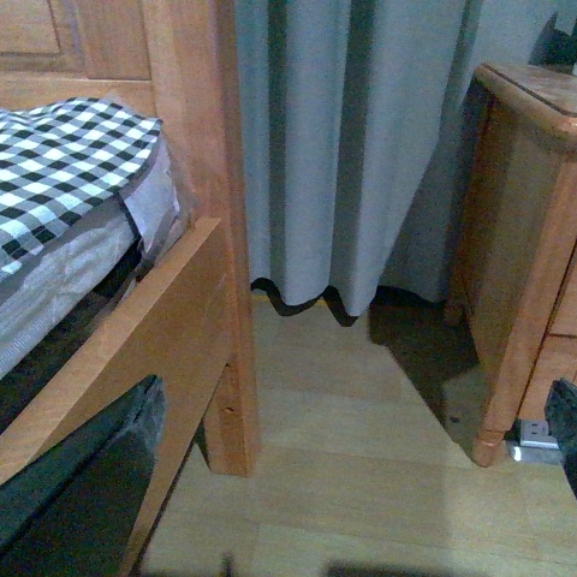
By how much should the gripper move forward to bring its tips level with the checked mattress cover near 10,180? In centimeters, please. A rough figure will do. 20 centimeters.
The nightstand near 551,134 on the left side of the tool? No.
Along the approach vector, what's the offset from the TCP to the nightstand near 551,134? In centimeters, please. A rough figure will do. 37 centimeters.
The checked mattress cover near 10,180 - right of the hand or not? No.
